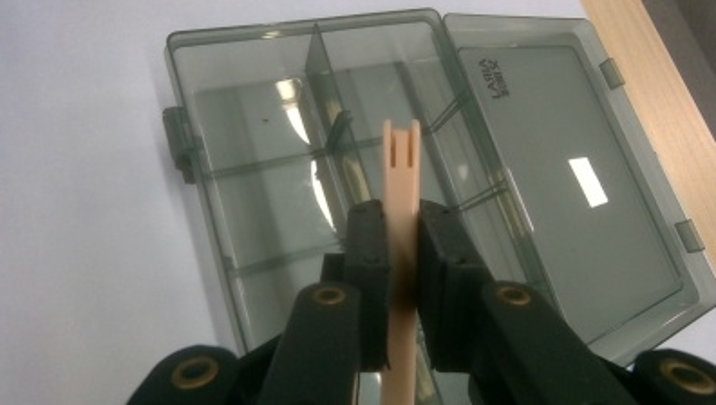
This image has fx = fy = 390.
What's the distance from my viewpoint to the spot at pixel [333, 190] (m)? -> I'd say 0.202 m.
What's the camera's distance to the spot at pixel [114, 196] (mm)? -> 178 mm or so.
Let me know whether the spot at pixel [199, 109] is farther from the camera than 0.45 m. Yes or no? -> No.
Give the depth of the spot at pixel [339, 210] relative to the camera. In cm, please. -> Roughly 20.0 cm.
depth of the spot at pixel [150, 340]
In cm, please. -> 16.6 cm, roughly.
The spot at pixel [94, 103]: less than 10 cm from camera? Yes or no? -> No.
